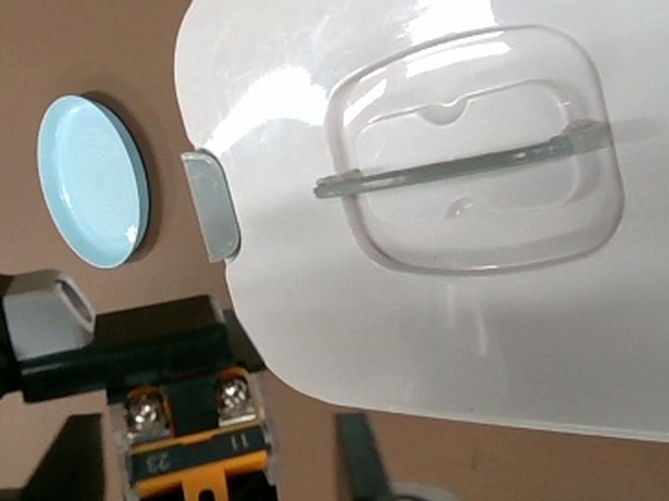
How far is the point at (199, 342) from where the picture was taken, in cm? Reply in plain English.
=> The point at (199, 342) has a depth from the camera of 22.1 cm.
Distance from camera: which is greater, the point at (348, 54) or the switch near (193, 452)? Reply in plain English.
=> Between the point at (348, 54) and the switch near (193, 452), the more distant from the lens is the point at (348, 54).
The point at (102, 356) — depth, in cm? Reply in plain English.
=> From where the picture was taken, the point at (102, 356) is about 21.4 cm away.
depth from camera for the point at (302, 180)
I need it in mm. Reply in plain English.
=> The point at (302, 180) appears at a camera distance of 356 mm.
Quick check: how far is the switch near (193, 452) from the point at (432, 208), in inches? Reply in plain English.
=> The estimated distance from the point at (432, 208) to the switch near (193, 452) is 6.2 in.
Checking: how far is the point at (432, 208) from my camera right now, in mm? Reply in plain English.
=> The point at (432, 208) is at a depth of 317 mm.
